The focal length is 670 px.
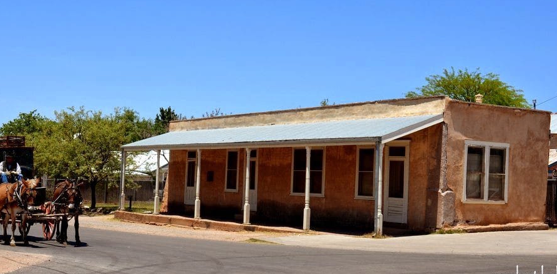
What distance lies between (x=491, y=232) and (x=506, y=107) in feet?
13.8

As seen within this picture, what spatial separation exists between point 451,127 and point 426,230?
3.21 m

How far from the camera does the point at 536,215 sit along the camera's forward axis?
75.7 ft

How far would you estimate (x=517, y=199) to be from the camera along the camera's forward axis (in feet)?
73.4

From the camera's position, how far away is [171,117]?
79.2m

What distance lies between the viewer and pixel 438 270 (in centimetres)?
1160

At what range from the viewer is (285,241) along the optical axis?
18.5 meters

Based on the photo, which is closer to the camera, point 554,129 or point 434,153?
point 434,153

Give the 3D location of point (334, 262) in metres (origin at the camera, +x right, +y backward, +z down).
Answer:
(1.09, -12.92, 2.43)

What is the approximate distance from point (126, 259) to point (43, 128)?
2618 cm

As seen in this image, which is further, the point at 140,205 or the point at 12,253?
the point at 140,205

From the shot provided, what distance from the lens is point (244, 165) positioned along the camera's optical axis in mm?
27281

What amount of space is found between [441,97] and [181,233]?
9516 mm

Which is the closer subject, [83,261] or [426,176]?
[83,261]

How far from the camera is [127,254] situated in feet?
45.4

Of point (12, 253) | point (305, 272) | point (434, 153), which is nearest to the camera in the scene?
point (305, 272)

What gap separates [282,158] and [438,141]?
706 centimetres

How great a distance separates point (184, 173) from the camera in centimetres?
3114

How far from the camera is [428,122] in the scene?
19.6 m

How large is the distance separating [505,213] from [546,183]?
2393 millimetres

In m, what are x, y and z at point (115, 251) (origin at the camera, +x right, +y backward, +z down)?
(-3.56, -14.51, 2.51)

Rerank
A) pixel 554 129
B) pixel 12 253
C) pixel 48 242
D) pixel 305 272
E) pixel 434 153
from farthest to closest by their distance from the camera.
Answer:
1. pixel 554 129
2. pixel 434 153
3. pixel 48 242
4. pixel 12 253
5. pixel 305 272

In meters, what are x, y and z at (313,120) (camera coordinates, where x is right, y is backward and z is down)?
(1.34, -25.73, -0.65)
